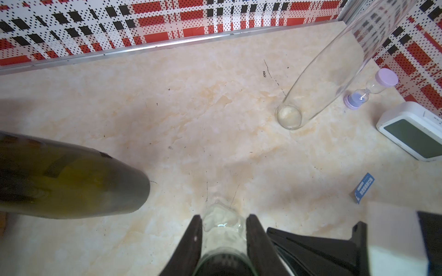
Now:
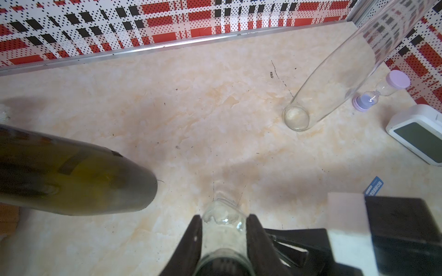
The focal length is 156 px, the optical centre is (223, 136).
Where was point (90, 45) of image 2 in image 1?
[80, 45]
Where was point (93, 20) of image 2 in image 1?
[82, 19]
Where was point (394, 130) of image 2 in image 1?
[384, 127]
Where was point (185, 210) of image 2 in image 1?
[178, 211]
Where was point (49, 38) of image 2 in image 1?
[37, 39]
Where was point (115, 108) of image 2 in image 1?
[106, 109]
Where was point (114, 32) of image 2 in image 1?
[105, 32]
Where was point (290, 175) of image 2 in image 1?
[284, 174]
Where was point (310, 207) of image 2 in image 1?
[304, 205]
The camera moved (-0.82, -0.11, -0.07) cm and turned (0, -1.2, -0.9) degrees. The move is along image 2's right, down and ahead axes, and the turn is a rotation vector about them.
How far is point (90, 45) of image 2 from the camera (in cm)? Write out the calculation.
Same point in image 1: (80, 45)
Lens distortion: small, but non-square pixels can throw off triangulation
Depth ≈ 43.4 cm
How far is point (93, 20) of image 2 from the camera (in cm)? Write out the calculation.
Same point in image 1: (82, 19)
Lens distortion: small, but non-square pixels can throw off triangulation
Depth ≈ 38.8 cm
